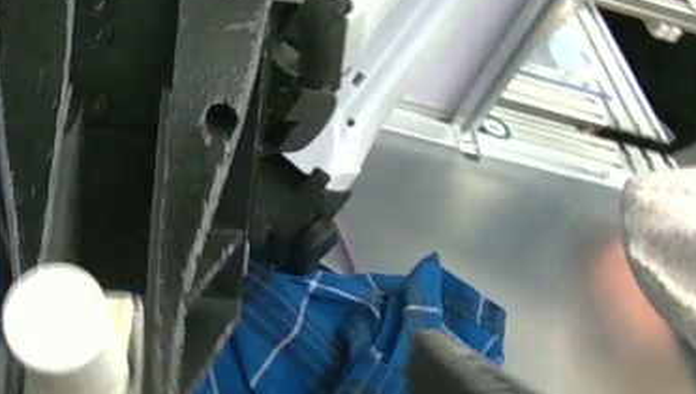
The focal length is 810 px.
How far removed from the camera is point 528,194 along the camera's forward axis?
0.893 m

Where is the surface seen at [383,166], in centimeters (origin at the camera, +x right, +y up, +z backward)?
(3.2, 3.0, -83.0)

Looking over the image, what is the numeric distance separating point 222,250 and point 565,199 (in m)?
0.757

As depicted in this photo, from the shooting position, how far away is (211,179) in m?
0.178

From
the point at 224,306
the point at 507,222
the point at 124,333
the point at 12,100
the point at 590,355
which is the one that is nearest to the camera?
the point at 124,333

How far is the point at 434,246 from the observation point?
77.2 cm

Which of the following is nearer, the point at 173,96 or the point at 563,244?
the point at 173,96

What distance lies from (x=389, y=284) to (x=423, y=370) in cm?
52.9

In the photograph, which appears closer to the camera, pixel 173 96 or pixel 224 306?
pixel 173 96

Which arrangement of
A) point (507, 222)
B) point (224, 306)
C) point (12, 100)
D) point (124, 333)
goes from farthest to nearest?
point (507, 222) → point (224, 306) → point (12, 100) → point (124, 333)

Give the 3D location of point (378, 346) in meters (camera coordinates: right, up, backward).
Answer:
(0.019, -0.103, -0.568)

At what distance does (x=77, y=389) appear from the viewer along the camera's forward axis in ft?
0.406

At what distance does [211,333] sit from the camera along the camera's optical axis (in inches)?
8.12

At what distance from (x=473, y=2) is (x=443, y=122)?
1.361 feet

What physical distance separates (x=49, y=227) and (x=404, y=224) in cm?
62.1

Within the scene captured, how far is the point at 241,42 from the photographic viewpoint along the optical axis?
0.611ft

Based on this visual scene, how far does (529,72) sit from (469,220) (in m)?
0.332

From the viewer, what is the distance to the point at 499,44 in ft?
2.883

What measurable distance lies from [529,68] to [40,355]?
1.027m

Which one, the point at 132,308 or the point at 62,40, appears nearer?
the point at 132,308

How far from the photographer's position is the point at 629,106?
1118mm

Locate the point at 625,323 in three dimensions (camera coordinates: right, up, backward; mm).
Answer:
(254, -120, -808)

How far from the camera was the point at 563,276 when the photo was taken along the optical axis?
2.689 ft
